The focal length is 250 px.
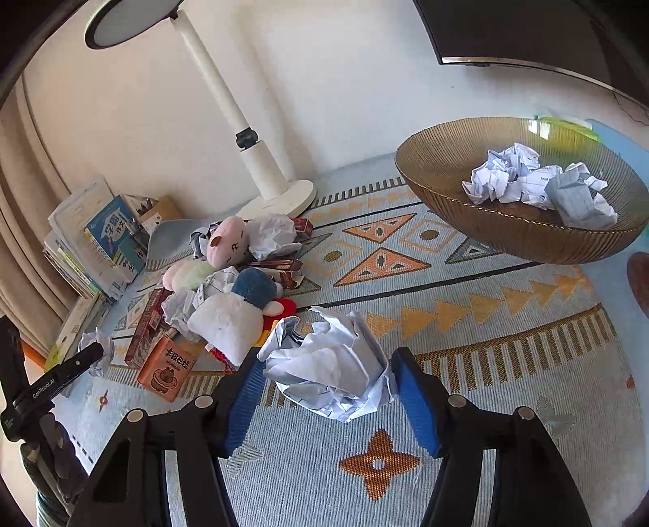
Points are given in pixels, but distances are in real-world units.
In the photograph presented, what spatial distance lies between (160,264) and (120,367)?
0.924 feet

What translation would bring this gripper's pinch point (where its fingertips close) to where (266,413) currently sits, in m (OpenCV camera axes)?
(-0.045, 0.055, 0.033)

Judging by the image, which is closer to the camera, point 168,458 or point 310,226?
point 168,458

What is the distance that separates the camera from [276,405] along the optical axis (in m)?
0.163

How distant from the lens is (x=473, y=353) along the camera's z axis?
136 mm

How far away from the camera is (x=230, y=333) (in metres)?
0.180

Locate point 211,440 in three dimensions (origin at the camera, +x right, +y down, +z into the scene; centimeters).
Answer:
(-3.6, 4.7, 6.1)

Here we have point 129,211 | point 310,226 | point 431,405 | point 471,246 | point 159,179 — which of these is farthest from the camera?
point 129,211

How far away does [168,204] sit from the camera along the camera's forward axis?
47.0cm

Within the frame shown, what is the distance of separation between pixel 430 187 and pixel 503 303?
0.486 ft

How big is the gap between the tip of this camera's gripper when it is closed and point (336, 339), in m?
0.023

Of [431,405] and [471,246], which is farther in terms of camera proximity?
[471,246]

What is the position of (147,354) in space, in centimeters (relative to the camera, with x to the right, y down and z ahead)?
(-21.9, 8.2, 23.9)

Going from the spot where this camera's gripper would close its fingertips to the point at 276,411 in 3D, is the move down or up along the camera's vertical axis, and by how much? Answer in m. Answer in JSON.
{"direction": "down", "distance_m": 0.052}

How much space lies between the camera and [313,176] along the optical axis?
1.473 feet

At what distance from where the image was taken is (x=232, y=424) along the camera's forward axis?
7.0 centimetres

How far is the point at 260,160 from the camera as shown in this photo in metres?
0.359

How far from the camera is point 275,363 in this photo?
0.358 ft

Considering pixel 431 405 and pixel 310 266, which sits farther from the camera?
pixel 310 266

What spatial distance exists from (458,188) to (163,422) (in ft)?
1.074

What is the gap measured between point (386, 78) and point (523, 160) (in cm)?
25.8

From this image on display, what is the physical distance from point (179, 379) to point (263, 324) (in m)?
0.113

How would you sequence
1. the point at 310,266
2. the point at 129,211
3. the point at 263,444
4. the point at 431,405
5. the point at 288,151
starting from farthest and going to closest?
the point at 129,211
the point at 288,151
the point at 310,266
the point at 263,444
the point at 431,405

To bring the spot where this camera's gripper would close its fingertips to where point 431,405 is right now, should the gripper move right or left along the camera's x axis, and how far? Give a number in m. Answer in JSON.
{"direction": "right", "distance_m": 0.034}

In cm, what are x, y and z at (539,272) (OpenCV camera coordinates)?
(17.2, -1.2, 14.8)

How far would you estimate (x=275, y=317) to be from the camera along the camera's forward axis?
20.7 cm

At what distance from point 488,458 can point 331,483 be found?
0.296 ft
